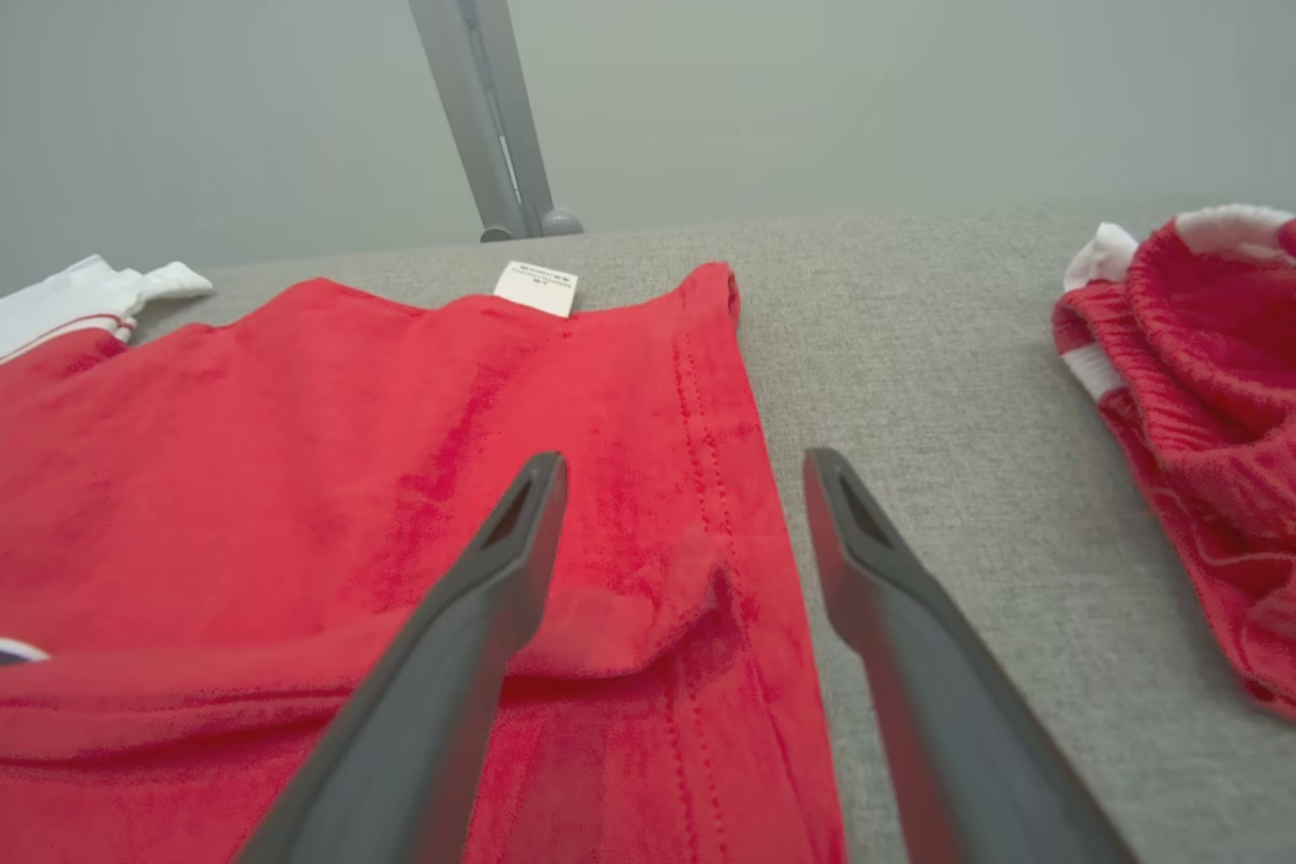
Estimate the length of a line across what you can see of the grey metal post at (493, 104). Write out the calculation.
True size ≈ 7.3 cm
Edges: (447, 119), (526, 95)
Size in pixels = sqrt((526 - 447)^2 + (119 - 95)^2) = 83 px
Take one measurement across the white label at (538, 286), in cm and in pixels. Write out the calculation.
True size ≈ 2.8 cm
Edges: (500, 275), (573, 297)
Size in pixels = sqrt((573 - 500)^2 + (297 - 275)^2) = 76 px
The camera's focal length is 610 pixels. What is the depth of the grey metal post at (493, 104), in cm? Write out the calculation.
Depth = focal length * true size / size in pixels = 610 * 7.3 / 83 = 53.7 cm
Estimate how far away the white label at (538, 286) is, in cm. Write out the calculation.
Depth = focal length * true size / size in pixels = 610 * 2.8 / 76 = 22.5 cm
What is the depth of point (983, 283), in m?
0.217
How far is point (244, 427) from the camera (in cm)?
17.8
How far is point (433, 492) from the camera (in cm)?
15.0
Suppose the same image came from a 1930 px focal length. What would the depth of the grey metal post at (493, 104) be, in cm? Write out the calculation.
Depth = focal length * true size / size in pixels = 1930 * 7.3 / 83 = 169.7 cm
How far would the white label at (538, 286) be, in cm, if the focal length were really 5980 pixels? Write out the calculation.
Depth = focal length * true size / size in pixels = 5980 * 2.8 / 76 = 220.3 cm
